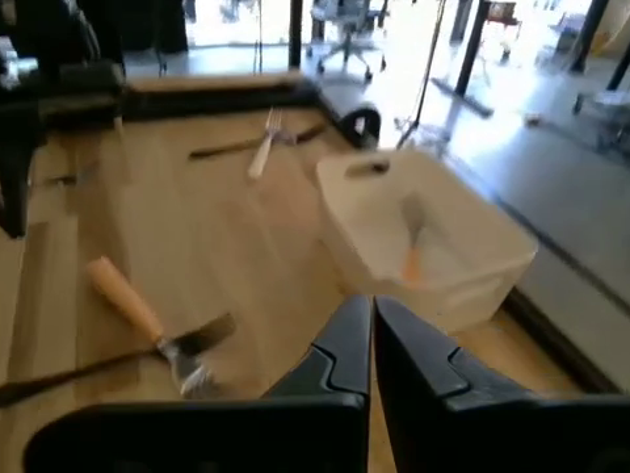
Q: How far does the camera sit from the point at (113, 330)?
A: 357mm
Q: How far does the camera sit from the point at (68, 133)?
A: 604mm
Q: How far does the camera sit from the point at (78, 78)?
A: 294mm
Q: How far does the camera sit from the point at (579, 191)?
A: 2332mm
Q: How far does the camera sit from the point at (82, 401)?
A: 309mm
